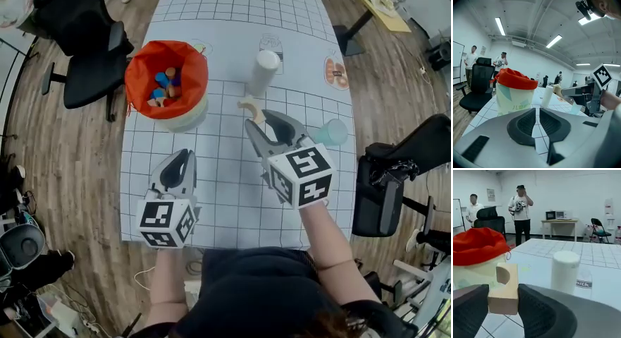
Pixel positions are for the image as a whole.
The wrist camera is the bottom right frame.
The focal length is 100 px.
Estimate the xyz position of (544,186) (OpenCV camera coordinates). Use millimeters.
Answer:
(424, -2424, 3223)

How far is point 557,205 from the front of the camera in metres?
3.337

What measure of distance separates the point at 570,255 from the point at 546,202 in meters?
3.722

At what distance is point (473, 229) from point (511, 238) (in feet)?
12.337

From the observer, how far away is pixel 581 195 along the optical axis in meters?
2.934

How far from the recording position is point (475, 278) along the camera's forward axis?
198 millimetres

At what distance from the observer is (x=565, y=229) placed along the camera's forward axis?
3613 mm

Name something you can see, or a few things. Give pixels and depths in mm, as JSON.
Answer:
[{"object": "block", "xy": [502, 297], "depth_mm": 99}, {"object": "container", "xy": [471, 261], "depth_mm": 178}]

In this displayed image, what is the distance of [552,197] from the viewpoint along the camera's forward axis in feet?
10.834

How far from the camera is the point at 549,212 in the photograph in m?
2.721

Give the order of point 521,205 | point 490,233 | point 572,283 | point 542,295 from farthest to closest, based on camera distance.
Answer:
point 521,205 > point 490,233 > point 572,283 > point 542,295

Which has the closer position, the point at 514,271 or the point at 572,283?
the point at 514,271

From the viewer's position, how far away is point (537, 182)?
10.615ft

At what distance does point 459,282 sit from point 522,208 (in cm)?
219.5

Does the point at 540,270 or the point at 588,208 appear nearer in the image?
the point at 540,270

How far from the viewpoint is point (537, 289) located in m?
0.100

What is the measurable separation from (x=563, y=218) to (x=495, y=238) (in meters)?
2.772

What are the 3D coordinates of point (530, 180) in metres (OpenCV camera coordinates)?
(-0.089, -2.868, 3.282)
